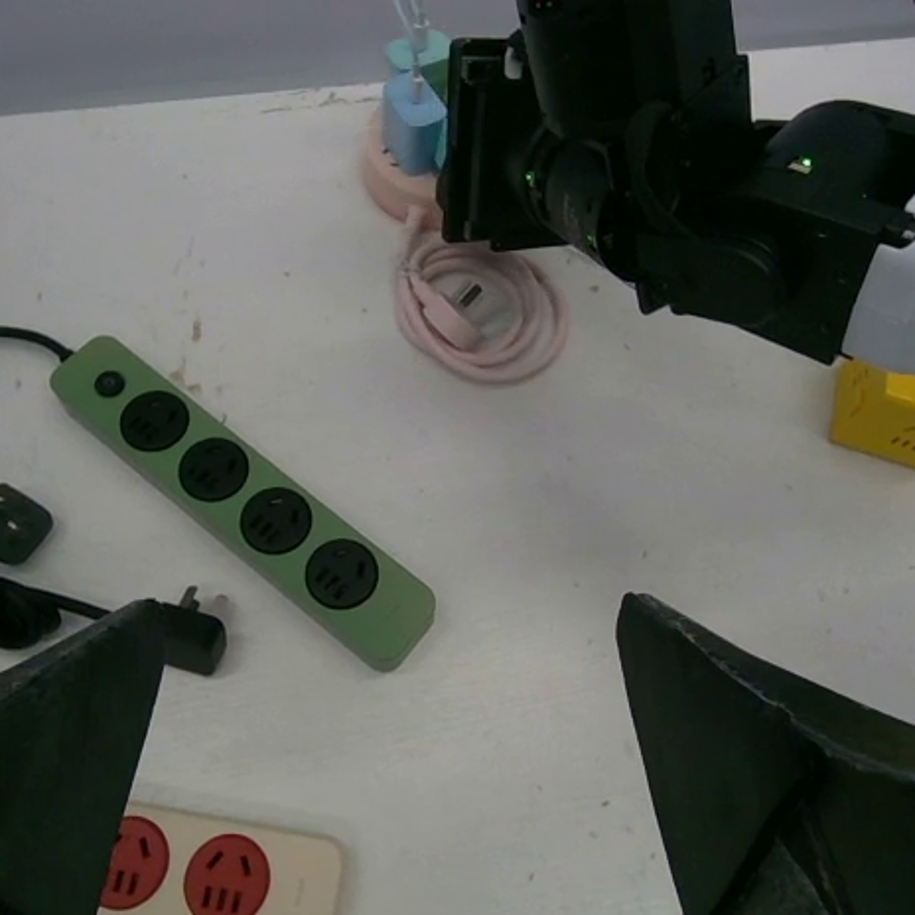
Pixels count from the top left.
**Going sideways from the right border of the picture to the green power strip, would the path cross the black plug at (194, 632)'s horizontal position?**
no

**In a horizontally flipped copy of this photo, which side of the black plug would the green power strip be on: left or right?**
left

